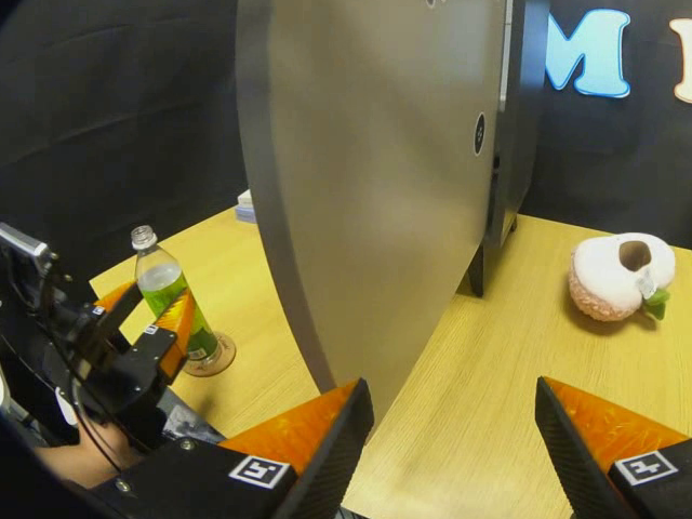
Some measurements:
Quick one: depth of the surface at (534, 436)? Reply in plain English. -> From where the picture was taken, the surface at (534, 436) is about 28.3cm away.
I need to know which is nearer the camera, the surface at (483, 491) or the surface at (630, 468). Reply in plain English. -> Of the two, the surface at (483, 491) and the surface at (630, 468), the one nearest the camera is the surface at (630, 468).
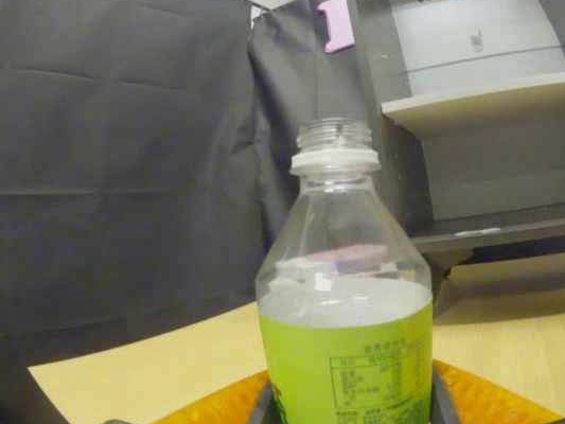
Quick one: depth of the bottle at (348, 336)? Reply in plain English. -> From where the picture was taken, the bottle at (348, 336) is about 9.1cm away.
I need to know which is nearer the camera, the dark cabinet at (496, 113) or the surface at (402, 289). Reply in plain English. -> Of the two, the dark cabinet at (496, 113) and the surface at (402, 289), the one nearest the camera is the surface at (402, 289).
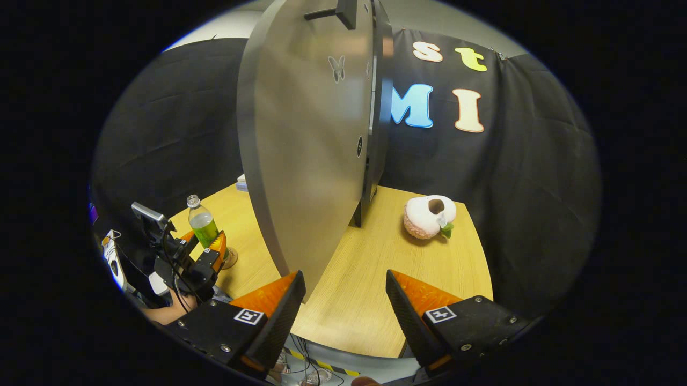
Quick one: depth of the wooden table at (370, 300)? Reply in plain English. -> From where the picture was taken, the wooden table at (370, 300) is about 29.9cm away.
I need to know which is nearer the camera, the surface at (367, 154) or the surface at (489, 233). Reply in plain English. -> Of the two, the surface at (367, 154) and the surface at (489, 233), the one nearest the camera is the surface at (367, 154).
